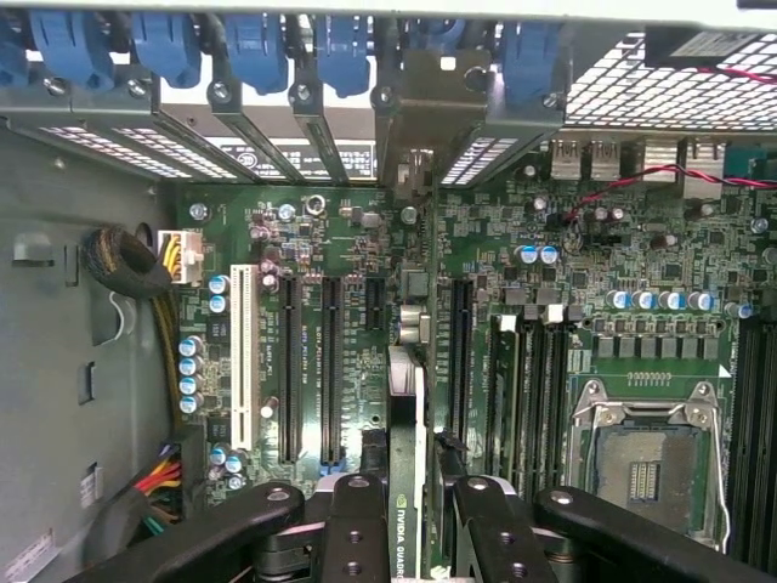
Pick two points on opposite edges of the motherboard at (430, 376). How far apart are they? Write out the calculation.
Actual size ≈ 27.1 cm
Endpoints: (182, 382), (736, 369)
Size in the image = √((736 − 182)² + (382 − 369)²) = 554 px
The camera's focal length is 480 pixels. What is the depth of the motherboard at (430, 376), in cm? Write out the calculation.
Depth = focal length × actual size / size in the image = 480 × 27.1 / 554 = 23.5 cm
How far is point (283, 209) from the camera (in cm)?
22.7
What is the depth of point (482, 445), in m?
0.234
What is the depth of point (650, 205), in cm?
22.6
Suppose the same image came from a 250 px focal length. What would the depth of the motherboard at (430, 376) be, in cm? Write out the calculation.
Depth = focal length × actual size / size in the image = 250 × 27.1 / 554 = 12.2 cm
